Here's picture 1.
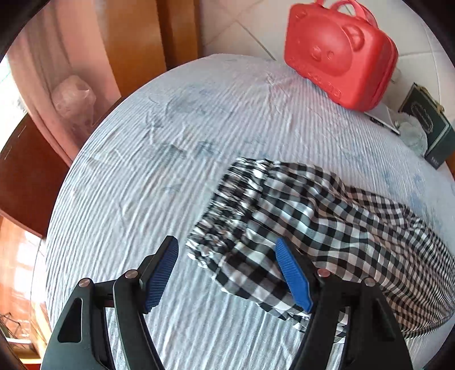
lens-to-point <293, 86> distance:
35.4 centimeters
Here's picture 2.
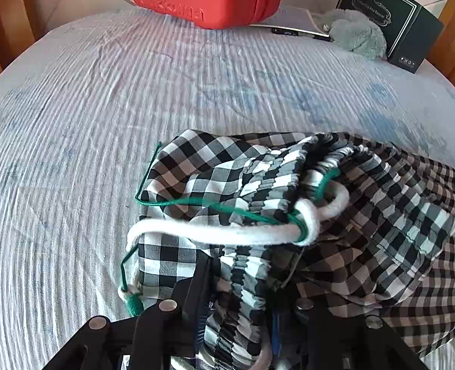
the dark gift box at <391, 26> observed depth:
34.6 centimeters
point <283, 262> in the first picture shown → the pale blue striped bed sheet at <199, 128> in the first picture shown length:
22.9 centimeters
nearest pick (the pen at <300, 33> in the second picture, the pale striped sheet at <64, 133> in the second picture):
The pale striped sheet
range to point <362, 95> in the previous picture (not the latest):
24.1 centimeters
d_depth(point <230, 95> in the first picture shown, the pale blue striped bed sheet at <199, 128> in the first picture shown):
5.3 centimeters
